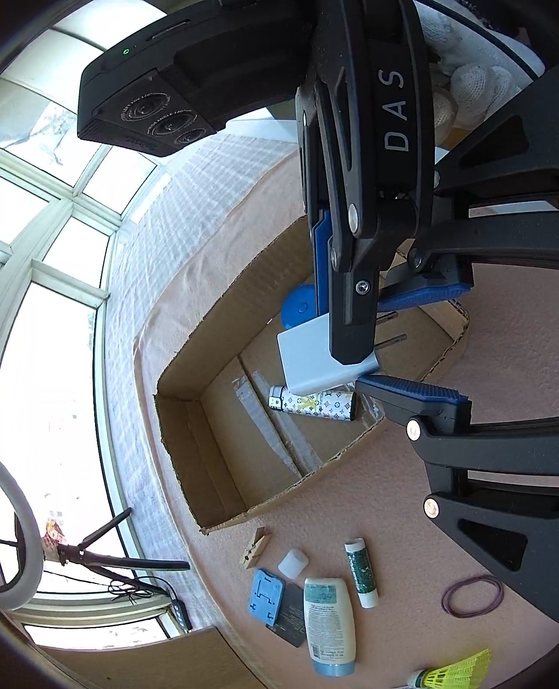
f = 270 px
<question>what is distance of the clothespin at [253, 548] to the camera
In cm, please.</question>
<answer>20.0</answer>
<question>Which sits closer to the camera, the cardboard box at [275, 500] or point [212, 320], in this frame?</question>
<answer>cardboard box at [275, 500]</answer>
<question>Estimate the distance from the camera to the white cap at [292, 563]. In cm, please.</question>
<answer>17.6</answer>
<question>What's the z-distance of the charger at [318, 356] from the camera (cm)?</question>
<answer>12.6</answer>
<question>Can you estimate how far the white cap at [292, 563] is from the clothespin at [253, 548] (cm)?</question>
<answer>4.5</answer>
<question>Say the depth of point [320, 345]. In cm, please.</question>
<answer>12.6</answer>
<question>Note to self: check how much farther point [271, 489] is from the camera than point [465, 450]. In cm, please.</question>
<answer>16.2</answer>
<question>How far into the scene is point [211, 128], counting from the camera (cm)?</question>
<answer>9.4</answer>
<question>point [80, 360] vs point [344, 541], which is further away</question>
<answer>point [80, 360]</answer>
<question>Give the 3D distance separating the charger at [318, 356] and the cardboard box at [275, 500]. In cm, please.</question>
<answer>10.1</answer>
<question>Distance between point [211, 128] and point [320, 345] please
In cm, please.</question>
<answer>12.3</answer>
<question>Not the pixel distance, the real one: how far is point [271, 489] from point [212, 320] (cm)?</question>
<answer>17.1</answer>
